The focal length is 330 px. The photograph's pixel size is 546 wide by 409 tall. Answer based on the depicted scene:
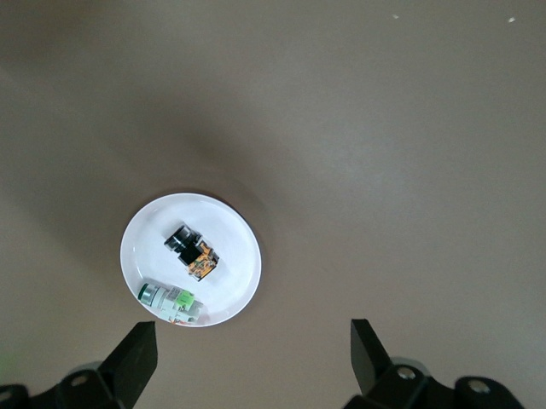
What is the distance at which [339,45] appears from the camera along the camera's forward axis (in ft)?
1.242

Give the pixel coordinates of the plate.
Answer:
[231,221]

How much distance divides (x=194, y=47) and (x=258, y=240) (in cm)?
24.8

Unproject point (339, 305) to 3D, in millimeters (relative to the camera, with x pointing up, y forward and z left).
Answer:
(-136, 449, -88)

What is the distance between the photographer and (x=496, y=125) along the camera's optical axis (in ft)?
1.281

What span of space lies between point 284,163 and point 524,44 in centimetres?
30.2

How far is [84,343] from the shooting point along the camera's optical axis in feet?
1.563

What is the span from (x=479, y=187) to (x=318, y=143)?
0.208m

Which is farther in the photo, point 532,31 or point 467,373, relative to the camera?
point 467,373

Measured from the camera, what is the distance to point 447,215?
41.6cm

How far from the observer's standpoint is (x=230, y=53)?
1.262 ft

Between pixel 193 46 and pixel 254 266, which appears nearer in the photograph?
pixel 193 46

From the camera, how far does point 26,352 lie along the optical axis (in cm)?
48.3

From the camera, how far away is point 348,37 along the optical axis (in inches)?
14.81

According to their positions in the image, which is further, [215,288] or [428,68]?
[215,288]

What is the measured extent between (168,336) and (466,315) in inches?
16.31

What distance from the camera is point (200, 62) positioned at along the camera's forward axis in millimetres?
388

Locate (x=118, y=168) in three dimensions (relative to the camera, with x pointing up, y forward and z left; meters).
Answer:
(0.048, 0.419, 0.200)
